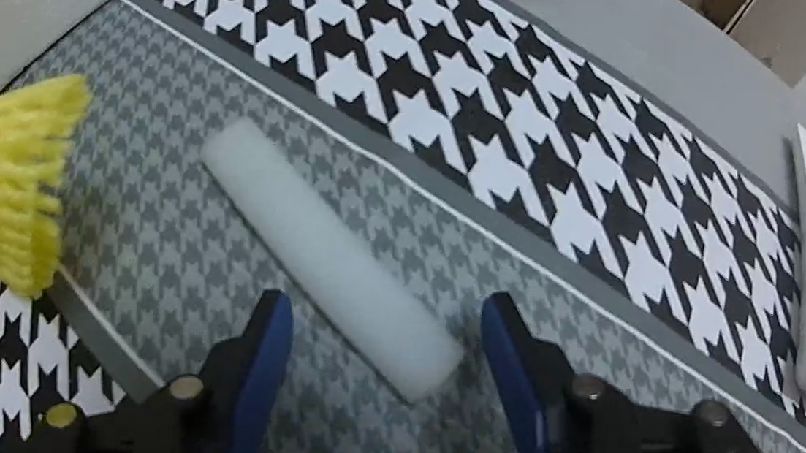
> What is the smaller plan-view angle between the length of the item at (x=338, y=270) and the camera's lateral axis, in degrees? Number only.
46
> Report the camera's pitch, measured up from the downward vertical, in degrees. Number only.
29
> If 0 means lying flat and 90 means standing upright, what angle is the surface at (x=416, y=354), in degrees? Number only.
11
